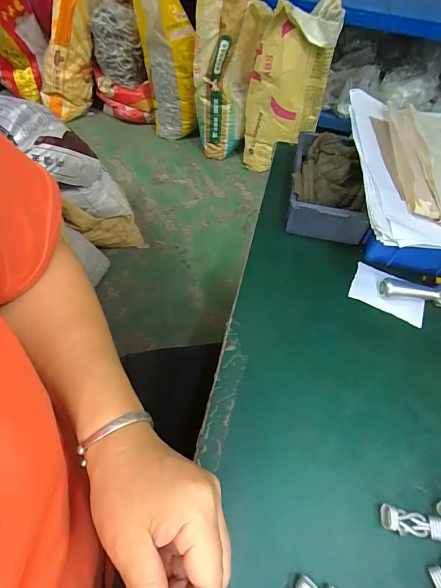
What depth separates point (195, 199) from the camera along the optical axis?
1520 millimetres

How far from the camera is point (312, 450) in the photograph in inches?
11.55

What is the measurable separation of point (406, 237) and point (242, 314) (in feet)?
0.544

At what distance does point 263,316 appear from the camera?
35.8 cm

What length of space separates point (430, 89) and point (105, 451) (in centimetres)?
172.9

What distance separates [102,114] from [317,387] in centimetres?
218.5

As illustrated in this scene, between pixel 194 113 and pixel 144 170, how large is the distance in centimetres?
37.3

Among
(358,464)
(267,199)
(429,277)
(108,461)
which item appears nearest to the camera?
(108,461)

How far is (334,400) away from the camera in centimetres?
31.5

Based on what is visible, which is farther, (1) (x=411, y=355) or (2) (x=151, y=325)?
(2) (x=151, y=325)

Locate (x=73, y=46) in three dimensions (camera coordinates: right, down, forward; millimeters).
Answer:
(-813, -1377, 1880)

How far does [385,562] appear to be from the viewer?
0.253 meters

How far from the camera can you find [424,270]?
0.380 m

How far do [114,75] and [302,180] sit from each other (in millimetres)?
2058

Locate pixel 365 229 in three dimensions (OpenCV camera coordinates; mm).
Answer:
(163, -73, 384)

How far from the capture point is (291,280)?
0.384 meters

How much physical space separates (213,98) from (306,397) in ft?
4.952

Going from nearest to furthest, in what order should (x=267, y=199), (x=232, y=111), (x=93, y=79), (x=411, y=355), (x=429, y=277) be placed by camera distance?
1. (x=411, y=355)
2. (x=429, y=277)
3. (x=267, y=199)
4. (x=232, y=111)
5. (x=93, y=79)

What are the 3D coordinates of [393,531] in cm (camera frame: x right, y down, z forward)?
(12.7, 17.4, 26.2)

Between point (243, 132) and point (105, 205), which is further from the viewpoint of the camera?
point (243, 132)

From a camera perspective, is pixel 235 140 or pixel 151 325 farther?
pixel 235 140

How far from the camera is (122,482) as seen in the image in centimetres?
20.7

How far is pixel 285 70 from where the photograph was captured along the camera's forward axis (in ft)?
3.947
